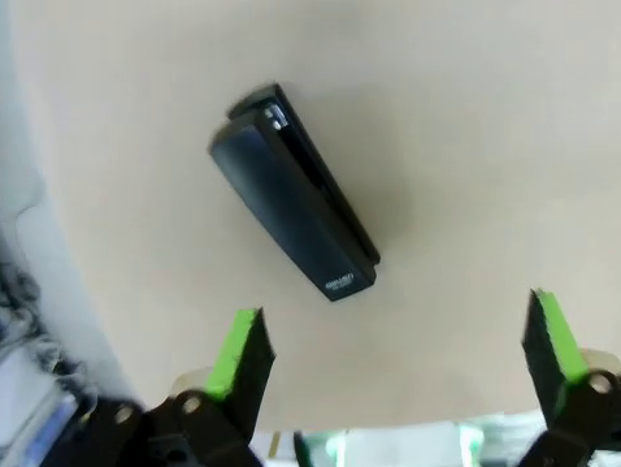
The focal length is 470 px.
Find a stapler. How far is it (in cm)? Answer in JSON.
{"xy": [295, 194], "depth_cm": 21.7}
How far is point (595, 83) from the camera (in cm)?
23.9
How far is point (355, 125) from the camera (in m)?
0.256
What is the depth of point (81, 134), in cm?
26.9
